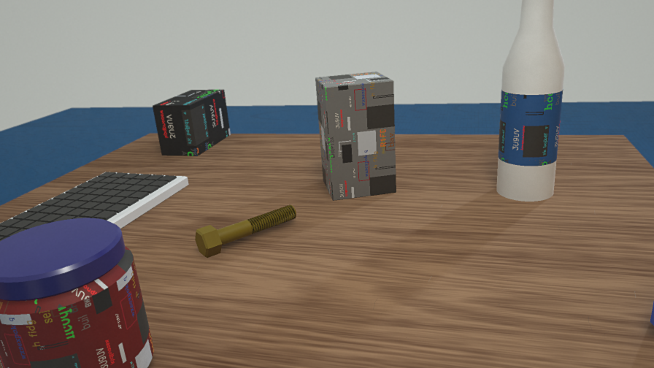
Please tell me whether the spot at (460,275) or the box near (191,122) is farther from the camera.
the box near (191,122)
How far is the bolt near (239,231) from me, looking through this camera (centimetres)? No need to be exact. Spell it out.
fifty centimetres
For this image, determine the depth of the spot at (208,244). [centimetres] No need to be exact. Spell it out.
forty-eight centimetres
